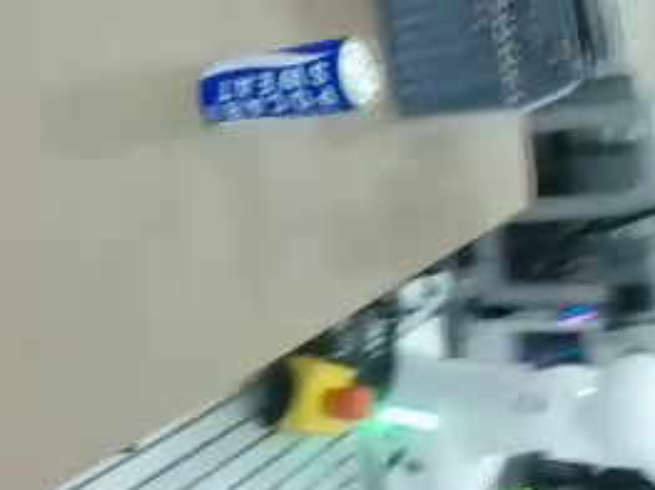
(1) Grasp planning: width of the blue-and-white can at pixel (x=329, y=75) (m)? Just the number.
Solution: 0.048
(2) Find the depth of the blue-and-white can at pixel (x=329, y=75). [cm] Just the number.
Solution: 60.0
